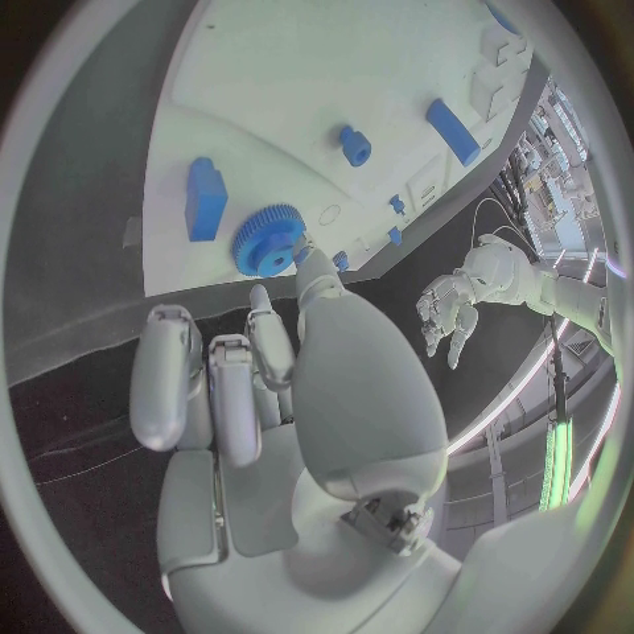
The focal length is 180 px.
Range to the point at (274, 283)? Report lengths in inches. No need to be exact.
9 in
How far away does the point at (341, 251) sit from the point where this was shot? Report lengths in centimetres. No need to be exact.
26 cm
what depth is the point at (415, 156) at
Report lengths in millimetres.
132 mm
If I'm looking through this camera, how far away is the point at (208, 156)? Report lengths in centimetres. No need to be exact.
6 cm
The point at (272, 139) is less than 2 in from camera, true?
no
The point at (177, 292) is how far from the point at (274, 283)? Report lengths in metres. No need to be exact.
0.12 m
